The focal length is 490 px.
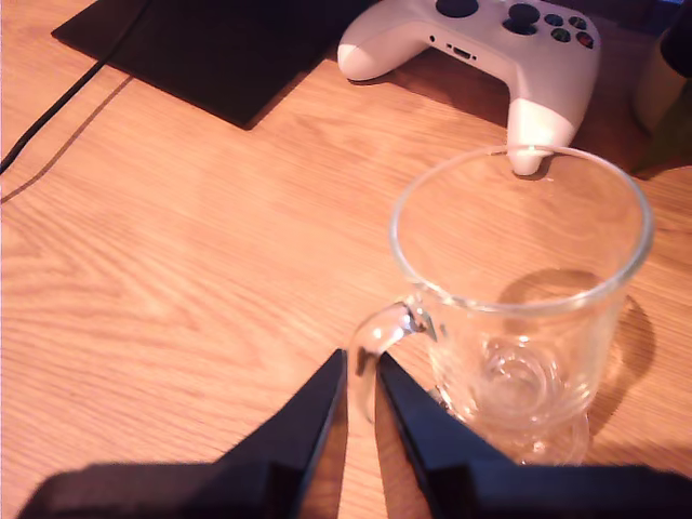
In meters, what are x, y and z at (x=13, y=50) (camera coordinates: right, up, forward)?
(-0.250, 0.155, 0.362)

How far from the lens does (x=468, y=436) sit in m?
0.087

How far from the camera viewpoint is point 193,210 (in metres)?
0.277

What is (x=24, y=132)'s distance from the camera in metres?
0.315

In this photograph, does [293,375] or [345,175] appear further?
[345,175]

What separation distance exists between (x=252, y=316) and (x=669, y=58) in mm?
260

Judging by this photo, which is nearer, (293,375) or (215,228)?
(293,375)

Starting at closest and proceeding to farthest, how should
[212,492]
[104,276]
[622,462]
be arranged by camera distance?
[212,492], [622,462], [104,276]

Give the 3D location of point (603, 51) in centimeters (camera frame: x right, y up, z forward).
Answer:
(17.4, 14.5, 34.2)

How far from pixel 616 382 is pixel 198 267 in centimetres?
20.5

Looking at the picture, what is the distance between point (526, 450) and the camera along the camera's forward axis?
0.463ft

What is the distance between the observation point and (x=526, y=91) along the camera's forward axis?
263 mm

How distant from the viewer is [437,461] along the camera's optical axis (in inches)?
3.09

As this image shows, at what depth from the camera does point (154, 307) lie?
0.802 ft

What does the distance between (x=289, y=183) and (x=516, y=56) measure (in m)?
0.143

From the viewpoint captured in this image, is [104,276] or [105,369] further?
[104,276]

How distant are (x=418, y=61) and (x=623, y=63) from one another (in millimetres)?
137

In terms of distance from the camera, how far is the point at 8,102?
33.1 cm

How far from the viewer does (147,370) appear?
22.7 centimetres

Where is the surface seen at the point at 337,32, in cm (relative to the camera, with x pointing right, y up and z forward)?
(-1.0, 16.2, 35.1)

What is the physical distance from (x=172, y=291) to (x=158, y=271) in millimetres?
15

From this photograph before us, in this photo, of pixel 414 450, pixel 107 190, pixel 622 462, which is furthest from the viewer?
pixel 107 190

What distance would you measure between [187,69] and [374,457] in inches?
10.89
